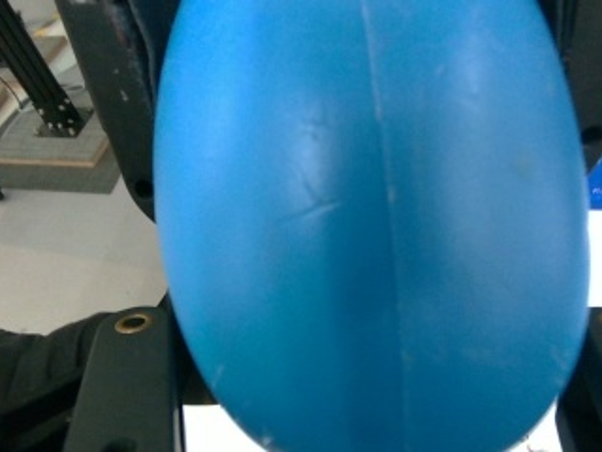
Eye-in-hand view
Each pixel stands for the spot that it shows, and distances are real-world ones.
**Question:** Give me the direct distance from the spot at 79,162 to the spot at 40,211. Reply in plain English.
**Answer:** My estimate is 0.21 meters.

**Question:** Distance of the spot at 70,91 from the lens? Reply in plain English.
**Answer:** The spot at 70,91 sits about 1.67 meters away.

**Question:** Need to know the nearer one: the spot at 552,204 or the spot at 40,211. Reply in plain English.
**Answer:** The spot at 552,204 is closer.

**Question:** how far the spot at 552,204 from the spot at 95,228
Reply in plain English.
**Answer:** Roughly 1.37 meters in a straight line.

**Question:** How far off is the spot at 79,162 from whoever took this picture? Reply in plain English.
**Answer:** About 1.41 meters.

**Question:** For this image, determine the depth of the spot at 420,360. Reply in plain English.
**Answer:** Estimated at 0.06 meters.

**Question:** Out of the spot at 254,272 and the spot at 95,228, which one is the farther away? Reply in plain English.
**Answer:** The spot at 95,228 is further.

